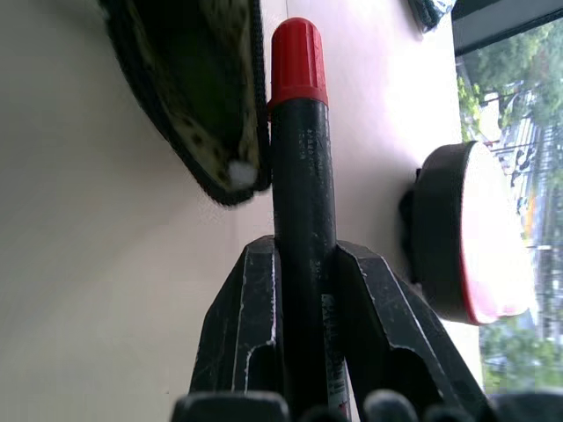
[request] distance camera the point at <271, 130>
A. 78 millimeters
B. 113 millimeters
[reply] B.
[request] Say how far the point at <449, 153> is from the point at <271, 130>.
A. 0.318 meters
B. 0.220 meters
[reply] A.
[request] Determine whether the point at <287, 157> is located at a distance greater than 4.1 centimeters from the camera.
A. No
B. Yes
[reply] B.
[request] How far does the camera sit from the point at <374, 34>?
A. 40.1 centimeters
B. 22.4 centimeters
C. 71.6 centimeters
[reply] A.
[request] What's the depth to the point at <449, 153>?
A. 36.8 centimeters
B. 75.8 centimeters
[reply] A.
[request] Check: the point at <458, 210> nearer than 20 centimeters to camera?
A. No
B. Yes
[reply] A.
